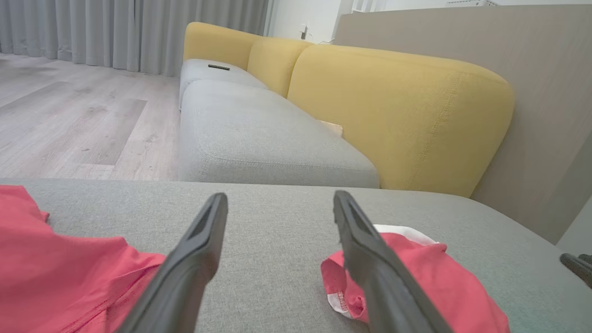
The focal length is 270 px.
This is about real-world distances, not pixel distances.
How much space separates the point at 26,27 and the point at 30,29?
44 mm

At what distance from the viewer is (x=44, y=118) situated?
4.561ft

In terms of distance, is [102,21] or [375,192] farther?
[102,21]

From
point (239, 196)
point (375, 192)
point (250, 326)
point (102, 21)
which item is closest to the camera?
point (250, 326)

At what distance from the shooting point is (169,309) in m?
0.058

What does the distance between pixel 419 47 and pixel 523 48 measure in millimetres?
433

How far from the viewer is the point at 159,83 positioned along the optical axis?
286.1cm

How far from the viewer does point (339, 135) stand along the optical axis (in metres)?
1.132

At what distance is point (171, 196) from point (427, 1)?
70.13 inches

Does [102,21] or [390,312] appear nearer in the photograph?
[390,312]

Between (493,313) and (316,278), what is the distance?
160 millimetres

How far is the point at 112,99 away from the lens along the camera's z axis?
196.2 cm

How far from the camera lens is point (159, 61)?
330.6cm

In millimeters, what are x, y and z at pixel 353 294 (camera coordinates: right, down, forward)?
(46, 103, 218)

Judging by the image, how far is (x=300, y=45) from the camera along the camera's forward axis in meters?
1.743

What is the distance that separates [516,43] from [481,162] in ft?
1.254

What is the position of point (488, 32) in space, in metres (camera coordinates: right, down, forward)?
(0.647, -0.452, 0.950)

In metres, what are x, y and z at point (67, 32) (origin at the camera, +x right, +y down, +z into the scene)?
(-2.550, -1.506, 2.850)

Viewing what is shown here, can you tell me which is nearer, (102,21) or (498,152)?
(498,152)

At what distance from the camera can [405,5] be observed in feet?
5.646

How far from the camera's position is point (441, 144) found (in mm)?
782

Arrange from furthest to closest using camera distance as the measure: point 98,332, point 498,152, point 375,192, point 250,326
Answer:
point 498,152 > point 375,192 > point 250,326 > point 98,332

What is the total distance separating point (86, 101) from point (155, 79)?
1.357 metres
